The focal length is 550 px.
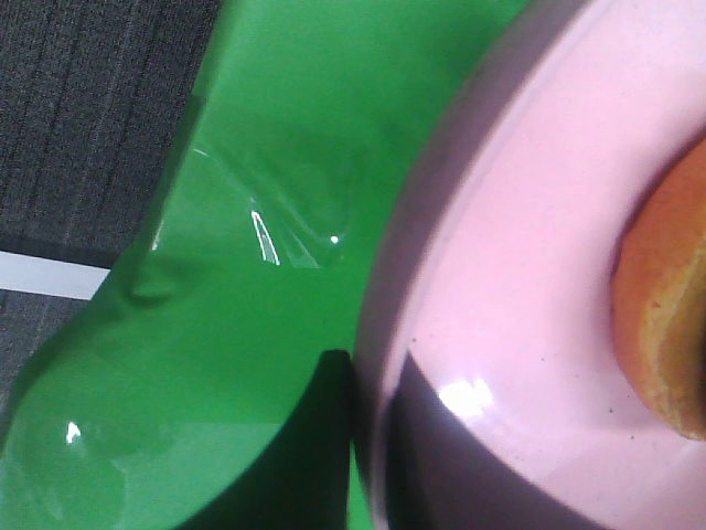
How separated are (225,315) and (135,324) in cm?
3.5

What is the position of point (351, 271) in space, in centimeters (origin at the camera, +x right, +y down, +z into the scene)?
(-0.1, 1.2, 25.8)

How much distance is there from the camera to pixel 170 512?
0.835 feet

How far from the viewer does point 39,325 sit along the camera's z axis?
2.638ft

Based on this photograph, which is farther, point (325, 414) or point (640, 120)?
point (640, 120)

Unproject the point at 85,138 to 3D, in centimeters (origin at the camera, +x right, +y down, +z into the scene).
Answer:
(-34.5, -13.8, 71.6)

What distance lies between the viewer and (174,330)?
0.223 m

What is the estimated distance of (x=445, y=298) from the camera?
0.381ft

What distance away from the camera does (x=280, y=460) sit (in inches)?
3.03

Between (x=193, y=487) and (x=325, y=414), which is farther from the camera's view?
(x=193, y=487)

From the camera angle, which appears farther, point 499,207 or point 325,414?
point 499,207

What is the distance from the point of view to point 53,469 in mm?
220

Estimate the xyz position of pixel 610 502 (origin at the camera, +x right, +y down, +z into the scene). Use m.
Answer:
(0.072, 0.072, 0.157)

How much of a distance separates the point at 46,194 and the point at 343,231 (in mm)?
620

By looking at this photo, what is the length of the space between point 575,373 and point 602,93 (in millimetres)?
73

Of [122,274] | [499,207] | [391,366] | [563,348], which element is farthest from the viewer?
[122,274]

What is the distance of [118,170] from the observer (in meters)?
0.752

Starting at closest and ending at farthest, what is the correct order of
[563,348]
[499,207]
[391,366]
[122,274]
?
[391,366], [499,207], [563,348], [122,274]

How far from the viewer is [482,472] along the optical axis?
72mm

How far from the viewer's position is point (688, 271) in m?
0.128

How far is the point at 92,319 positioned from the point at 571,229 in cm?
17.3

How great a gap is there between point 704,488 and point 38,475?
23.5 centimetres

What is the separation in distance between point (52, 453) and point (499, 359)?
0.600 feet
